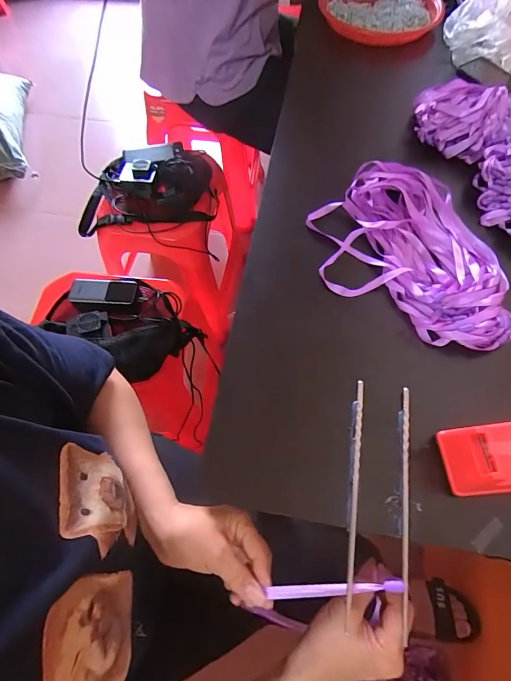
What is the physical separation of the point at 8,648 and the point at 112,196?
92.8cm

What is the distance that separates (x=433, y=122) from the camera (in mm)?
563

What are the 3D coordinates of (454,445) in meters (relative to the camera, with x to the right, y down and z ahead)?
(0.186, 0.098, 0.345)

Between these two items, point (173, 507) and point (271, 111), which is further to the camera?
point (271, 111)

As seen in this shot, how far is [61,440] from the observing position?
29.6cm

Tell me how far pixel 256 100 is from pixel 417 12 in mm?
401

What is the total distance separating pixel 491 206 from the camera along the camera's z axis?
521 mm

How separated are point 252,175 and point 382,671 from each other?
5.628ft

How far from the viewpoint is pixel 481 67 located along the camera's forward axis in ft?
2.320

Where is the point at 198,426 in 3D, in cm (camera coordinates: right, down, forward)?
(-13.6, 20.6, 88.2)

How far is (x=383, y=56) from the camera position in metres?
0.758

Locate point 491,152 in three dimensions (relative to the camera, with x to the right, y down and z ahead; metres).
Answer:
(0.336, -0.268, 0.526)

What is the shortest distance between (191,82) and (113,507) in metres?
1.094

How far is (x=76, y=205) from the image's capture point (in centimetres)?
187.5

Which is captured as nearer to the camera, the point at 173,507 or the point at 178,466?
the point at 173,507

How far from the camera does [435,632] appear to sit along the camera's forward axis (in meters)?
0.748

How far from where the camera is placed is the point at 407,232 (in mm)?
479

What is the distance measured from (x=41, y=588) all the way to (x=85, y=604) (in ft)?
0.175

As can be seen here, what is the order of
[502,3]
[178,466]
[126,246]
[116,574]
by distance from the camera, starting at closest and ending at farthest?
[116,574] < [178,466] < [502,3] < [126,246]

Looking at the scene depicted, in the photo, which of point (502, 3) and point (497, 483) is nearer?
point (497, 483)

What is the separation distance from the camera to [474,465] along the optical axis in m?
0.322

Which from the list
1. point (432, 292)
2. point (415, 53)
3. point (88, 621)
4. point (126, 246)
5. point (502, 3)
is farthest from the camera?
point (126, 246)

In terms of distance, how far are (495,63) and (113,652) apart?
102.9 cm
